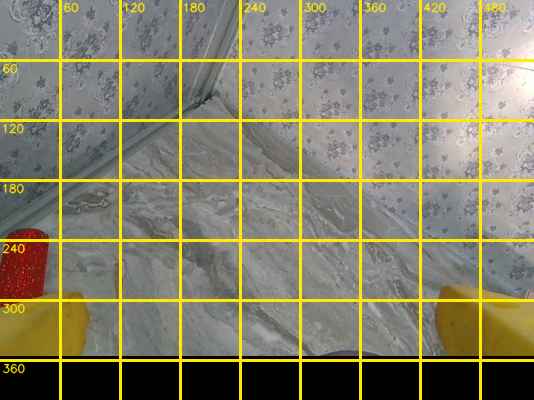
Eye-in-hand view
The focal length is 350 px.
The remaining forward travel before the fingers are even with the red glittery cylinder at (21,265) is 18.8 centimeters.
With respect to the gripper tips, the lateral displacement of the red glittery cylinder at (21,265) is 22.5 centimeters left.
